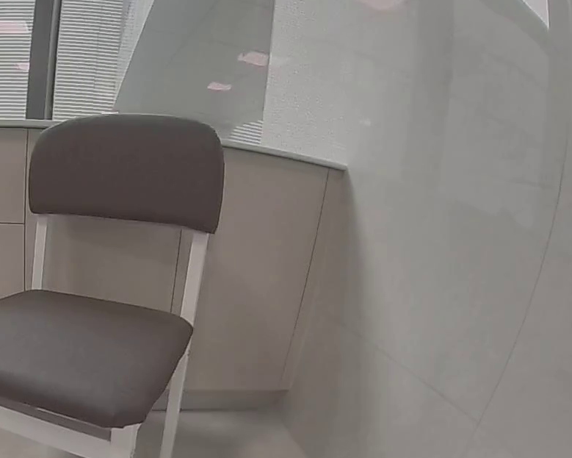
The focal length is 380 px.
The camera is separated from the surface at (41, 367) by 35 centimetres.
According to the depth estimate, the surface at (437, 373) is 73 centimetres from the camera.
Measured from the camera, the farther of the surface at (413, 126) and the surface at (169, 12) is the surface at (169, 12).
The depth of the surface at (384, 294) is 90 centimetres.
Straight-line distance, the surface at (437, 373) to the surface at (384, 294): 22 centimetres.
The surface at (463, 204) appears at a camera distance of 76 centimetres.
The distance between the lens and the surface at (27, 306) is 54 centimetres.
